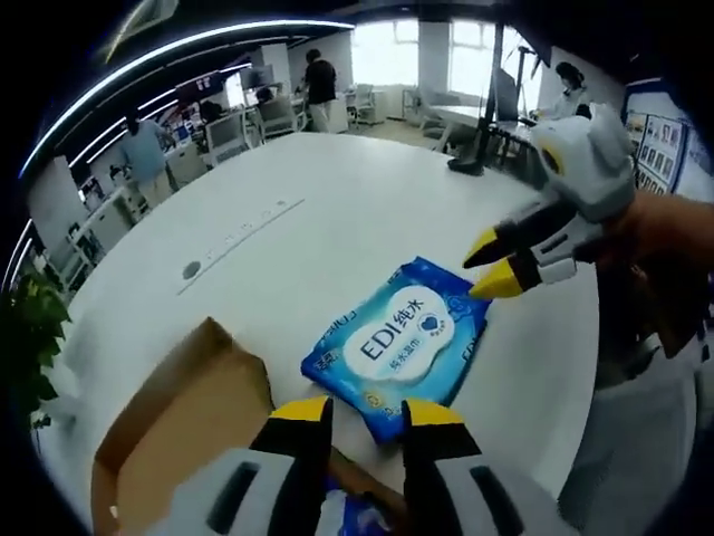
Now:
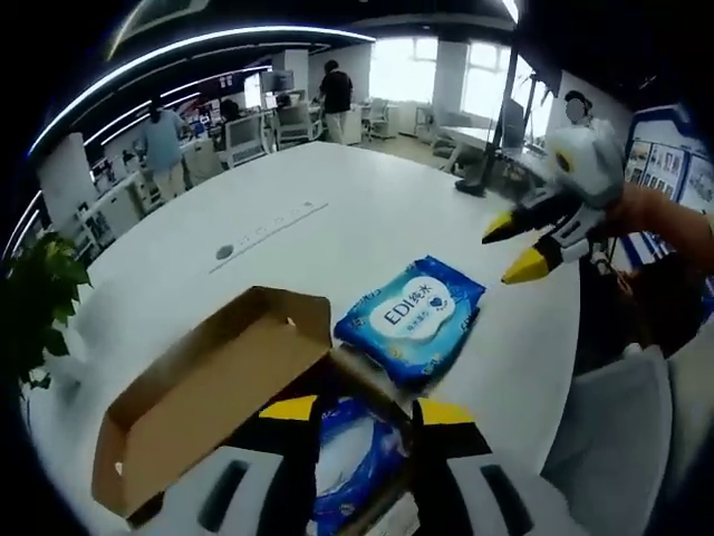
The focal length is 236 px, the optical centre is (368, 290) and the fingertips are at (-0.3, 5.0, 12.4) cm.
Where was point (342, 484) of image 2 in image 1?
out of view
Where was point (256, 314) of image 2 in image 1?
[216, 347]
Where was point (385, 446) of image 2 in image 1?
[361, 522]
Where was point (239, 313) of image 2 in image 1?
[198, 349]
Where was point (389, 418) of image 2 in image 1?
[363, 495]
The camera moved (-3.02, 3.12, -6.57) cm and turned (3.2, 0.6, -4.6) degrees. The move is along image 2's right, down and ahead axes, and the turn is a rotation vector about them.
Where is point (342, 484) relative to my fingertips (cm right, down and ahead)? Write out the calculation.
Same point in image 1: out of view, so can't triangulate
Estimated depth ≈ 13.2 cm
Right of the camera ≈ -1.9 cm
Down from the camera ≈ 14.4 cm
Offset = (right, down, depth) − fingertips = (-1.9, 14.4, 13.2) − (-0.3, 5.0, 12.4) = (-1.6, 9.4, 0.8) cm
Would the fingertips close on that exact spot? no
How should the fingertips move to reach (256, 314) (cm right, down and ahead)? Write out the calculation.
Same point in image 1: (216, 347)
Lens distortion: too large to triangulate
Estimated depth ≈ 27.2 cm
Right of the camera ≈ -14.1 cm
Down from the camera ≈ 2.9 cm
Offset = (right, down, depth) − fingertips = (-14.1, 2.9, 27.2) − (-0.3, 5.0, 12.4) = (-13.8, -2.1, 14.8) cm
Would the fingertips close on that exact spot? no
